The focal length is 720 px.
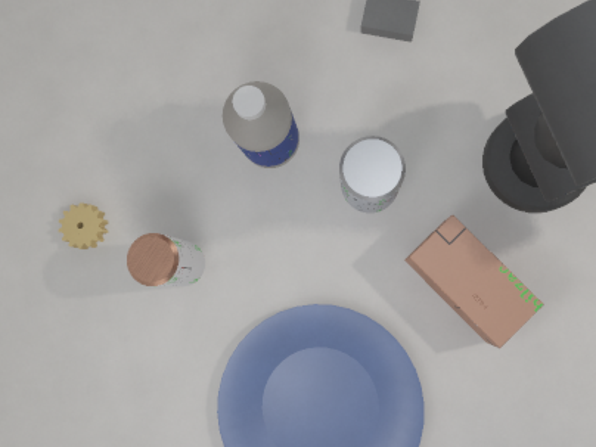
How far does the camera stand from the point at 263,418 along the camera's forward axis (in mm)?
812

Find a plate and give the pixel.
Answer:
(320, 410)

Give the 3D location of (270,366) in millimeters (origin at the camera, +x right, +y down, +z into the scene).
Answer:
(-31, 161, 815)

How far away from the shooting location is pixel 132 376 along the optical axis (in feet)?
2.730

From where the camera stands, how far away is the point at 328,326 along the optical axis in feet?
2.651

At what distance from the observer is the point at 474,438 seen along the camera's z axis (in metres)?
0.797

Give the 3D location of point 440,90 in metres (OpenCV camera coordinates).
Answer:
(0.165, -0.155, 0.833)

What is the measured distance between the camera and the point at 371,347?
2.633 feet

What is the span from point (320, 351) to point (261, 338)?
0.068m

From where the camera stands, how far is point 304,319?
80.8 centimetres

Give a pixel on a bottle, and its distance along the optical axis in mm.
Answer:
(261, 124), 694 mm

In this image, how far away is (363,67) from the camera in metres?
0.843

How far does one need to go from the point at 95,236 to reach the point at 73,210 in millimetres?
42

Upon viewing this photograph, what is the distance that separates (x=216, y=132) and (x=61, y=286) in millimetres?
259

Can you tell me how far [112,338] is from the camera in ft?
2.749
